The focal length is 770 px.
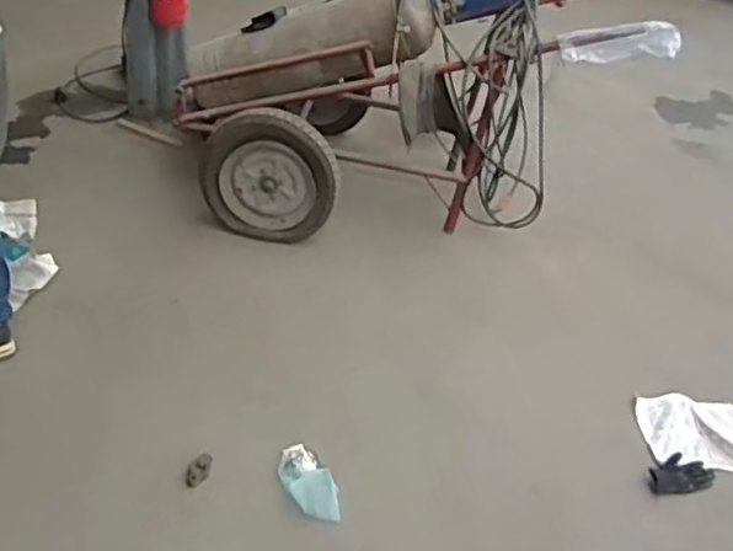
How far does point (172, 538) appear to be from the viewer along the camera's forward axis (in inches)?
67.82

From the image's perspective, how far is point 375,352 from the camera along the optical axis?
7.480 ft

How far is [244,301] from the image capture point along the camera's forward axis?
2285 mm

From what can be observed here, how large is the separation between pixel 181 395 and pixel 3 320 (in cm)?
50.4

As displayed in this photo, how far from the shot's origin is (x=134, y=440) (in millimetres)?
1853

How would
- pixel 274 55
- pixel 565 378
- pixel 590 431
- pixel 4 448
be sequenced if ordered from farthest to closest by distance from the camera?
1. pixel 274 55
2. pixel 565 378
3. pixel 590 431
4. pixel 4 448

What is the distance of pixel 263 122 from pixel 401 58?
0.520 meters

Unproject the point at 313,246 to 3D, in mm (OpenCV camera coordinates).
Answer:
(-187, -101, 2690)

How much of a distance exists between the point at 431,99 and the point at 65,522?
1664mm

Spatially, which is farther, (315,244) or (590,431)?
(315,244)

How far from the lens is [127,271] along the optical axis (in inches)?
91.17

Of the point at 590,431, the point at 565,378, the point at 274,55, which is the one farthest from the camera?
the point at 274,55

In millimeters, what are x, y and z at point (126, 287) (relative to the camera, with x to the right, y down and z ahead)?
(-705, 34, 2255)

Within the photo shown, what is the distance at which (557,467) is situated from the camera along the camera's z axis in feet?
6.358

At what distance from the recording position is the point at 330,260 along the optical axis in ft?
8.875

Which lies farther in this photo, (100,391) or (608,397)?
(608,397)

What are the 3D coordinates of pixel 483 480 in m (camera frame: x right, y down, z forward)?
(0.289, 0.503, 1.890)

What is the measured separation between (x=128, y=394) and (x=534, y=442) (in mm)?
1045

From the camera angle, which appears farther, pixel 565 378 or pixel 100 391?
pixel 565 378

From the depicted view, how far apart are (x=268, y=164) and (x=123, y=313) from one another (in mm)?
692

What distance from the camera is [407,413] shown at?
2.020 m

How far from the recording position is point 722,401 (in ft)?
7.638

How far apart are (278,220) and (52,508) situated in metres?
1.187
